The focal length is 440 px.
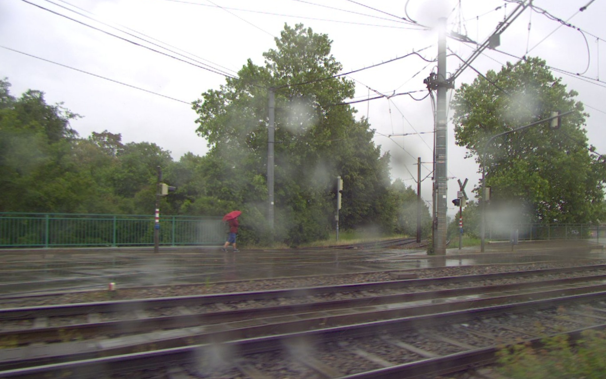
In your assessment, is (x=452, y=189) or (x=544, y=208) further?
(x=544, y=208)

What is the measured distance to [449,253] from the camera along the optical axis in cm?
1866

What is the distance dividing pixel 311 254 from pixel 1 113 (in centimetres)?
1747

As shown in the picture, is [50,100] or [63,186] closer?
[63,186]

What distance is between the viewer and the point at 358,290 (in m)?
9.11

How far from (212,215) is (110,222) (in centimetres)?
447

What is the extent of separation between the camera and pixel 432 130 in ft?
66.5

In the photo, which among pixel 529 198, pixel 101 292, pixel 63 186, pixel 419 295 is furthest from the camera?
pixel 529 198

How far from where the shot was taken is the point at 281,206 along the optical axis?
25.7m

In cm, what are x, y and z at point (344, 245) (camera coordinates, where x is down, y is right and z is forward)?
(357, 275, 2861)

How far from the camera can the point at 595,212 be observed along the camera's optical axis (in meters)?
36.6

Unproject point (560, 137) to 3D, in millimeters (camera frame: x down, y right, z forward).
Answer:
(-3797, 19706, 33431)

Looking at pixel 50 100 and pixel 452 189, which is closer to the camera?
pixel 452 189

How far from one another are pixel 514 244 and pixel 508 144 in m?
13.9

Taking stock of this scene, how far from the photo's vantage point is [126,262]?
1986 cm

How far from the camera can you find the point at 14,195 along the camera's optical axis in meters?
18.0

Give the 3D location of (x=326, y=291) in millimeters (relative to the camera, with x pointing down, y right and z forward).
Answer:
(2016, 478, 8875)

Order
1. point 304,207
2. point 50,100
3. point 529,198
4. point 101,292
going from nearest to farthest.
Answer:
point 101,292 < point 304,207 < point 529,198 < point 50,100

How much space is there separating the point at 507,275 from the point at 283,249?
14.2 m

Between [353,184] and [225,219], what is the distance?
2093 centimetres

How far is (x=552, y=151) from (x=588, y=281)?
27.3m

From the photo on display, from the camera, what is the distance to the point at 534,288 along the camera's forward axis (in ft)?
27.6

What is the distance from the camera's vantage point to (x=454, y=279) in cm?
1087
